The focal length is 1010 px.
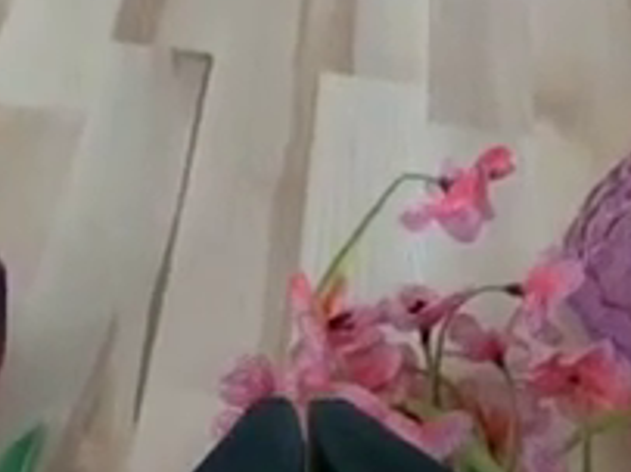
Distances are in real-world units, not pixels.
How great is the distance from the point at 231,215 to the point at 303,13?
116 millimetres

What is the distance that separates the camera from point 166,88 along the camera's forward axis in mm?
394

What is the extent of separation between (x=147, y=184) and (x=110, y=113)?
0.038m

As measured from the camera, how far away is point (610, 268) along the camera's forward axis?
1.095 feet

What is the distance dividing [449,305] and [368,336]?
2.8 cm

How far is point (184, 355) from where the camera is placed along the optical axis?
322 mm

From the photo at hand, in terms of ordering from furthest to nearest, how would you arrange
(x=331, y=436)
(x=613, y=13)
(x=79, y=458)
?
(x=613, y=13), (x=79, y=458), (x=331, y=436)

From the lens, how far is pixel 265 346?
0.329 meters

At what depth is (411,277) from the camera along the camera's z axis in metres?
0.355

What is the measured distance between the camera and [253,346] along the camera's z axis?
32.8cm

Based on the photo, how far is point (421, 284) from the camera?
35.4 cm

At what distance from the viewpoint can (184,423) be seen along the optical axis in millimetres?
307

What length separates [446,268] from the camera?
1.180 ft

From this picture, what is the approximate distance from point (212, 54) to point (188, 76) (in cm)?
1.7

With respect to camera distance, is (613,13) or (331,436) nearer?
(331,436)

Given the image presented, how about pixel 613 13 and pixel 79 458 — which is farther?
pixel 613 13

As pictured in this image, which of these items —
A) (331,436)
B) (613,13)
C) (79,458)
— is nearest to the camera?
(331,436)

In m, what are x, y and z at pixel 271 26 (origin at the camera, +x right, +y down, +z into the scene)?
(-0.019, -0.088, 0.425)

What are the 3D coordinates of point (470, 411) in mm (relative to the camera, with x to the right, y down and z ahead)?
(45, 53, 305)

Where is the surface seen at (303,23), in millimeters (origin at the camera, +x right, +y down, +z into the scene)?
(-6, -89, 429)

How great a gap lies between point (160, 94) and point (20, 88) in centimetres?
5.4

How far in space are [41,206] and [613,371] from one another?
19.6 centimetres
